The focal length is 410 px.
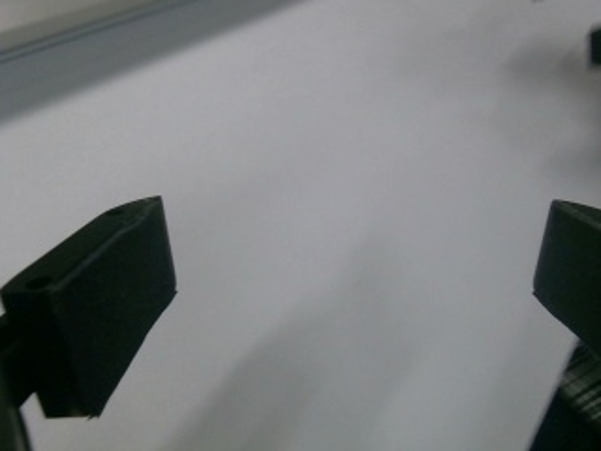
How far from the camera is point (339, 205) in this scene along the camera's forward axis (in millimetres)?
187

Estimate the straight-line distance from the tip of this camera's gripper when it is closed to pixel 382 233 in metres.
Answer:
0.071

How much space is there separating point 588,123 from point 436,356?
0.654ft

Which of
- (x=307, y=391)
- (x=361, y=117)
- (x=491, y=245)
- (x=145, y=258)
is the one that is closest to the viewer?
(x=145, y=258)

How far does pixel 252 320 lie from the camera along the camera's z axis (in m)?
0.151

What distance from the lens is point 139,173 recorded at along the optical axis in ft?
0.618

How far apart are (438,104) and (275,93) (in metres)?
0.099

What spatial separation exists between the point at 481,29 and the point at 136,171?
0.902ft

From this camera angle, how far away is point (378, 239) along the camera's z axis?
17.8cm

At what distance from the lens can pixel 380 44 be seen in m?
0.276

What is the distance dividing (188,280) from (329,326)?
5.6 cm

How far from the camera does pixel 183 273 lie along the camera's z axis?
160 mm

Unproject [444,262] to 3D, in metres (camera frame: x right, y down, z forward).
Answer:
(0.063, 0.016, 0.173)

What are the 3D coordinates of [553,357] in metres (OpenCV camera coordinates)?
(0.098, 0.052, 0.151)

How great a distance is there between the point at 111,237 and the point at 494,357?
5.47 inches

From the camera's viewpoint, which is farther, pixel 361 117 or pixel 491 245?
pixel 361 117

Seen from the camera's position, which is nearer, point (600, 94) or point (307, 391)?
point (307, 391)

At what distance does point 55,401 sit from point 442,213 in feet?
0.544

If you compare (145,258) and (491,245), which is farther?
(491,245)

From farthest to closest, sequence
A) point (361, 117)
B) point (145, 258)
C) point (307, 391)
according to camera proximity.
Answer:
point (361, 117)
point (307, 391)
point (145, 258)

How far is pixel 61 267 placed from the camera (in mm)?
68

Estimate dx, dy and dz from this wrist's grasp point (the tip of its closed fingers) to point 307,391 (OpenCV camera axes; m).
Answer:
(-0.015, 0.050, 0.025)

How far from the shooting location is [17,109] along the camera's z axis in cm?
20.6

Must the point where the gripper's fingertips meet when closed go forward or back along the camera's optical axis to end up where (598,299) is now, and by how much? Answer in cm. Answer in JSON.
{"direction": "back", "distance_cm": 3.8}

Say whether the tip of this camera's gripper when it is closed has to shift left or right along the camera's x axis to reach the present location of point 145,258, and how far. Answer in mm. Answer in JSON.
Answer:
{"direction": "left", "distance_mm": 50}

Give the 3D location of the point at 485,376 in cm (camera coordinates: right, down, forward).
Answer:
(6.8, 5.6, 14.5)

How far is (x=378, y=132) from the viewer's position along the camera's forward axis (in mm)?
221
